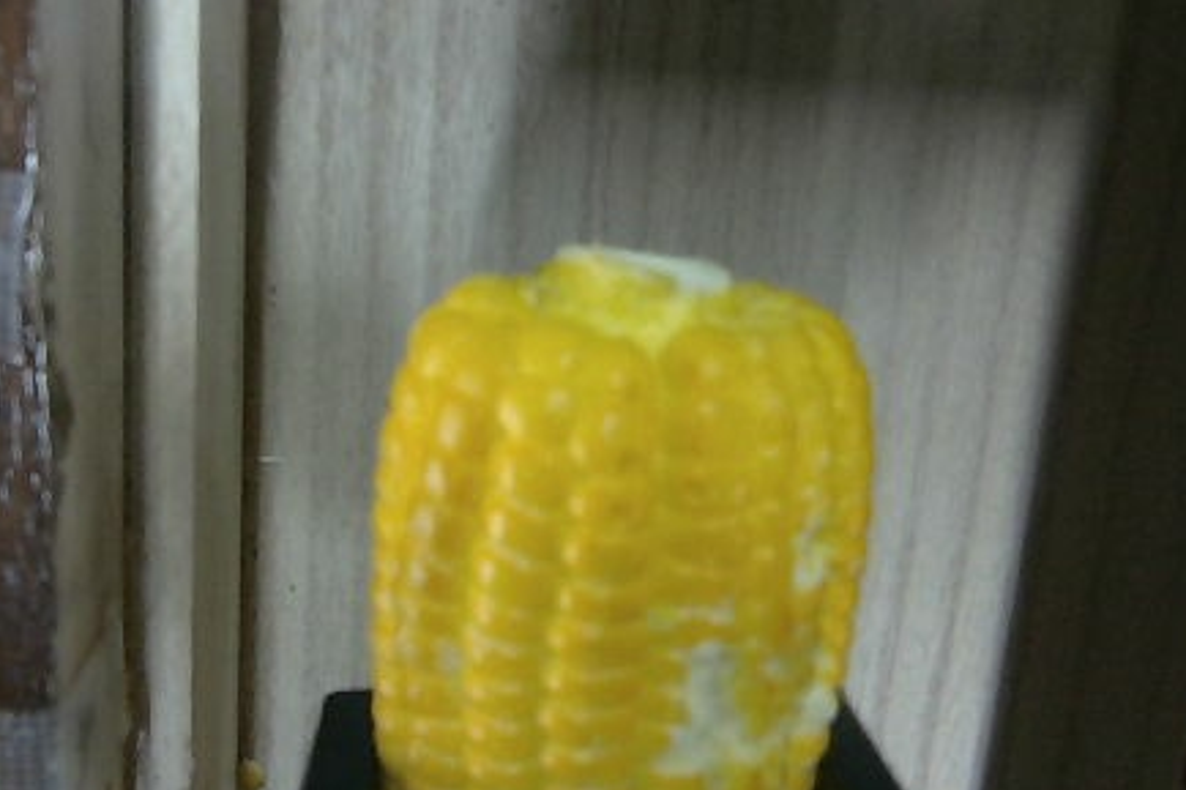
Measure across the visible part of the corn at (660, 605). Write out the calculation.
Real span ≈ 4.9 cm
Opposite edges: (375, 598), (851, 610)
Span in the image = √((851 − 375)² + (610 − 598)²) = 476 px
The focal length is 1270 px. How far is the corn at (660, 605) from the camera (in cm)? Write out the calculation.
Distance = focal length × real span ÷ span in the image = 1270 × 4.9 ÷ 476 = 13.1 cm
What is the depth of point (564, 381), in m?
0.123
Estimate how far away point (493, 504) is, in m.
0.124
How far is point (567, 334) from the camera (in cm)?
12.6
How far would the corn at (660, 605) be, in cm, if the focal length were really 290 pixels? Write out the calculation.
Distance = focal length × real span ÷ span in the image = 290 × 4.9 ÷ 476 = 3.0 cm
